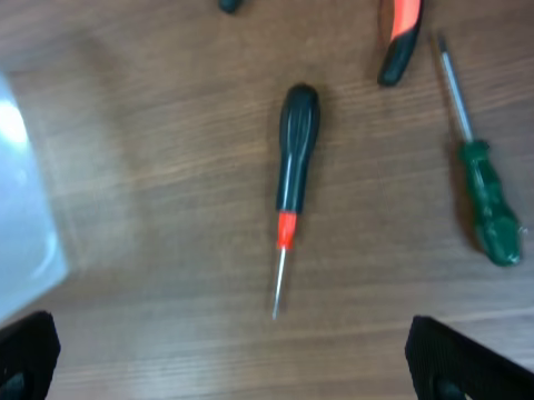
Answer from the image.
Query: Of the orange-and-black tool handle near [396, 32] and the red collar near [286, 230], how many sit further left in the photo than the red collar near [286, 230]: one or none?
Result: none
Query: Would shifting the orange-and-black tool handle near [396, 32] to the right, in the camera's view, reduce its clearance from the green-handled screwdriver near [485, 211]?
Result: yes
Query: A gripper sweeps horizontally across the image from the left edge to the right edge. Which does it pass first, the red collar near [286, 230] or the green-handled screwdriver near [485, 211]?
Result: the red collar
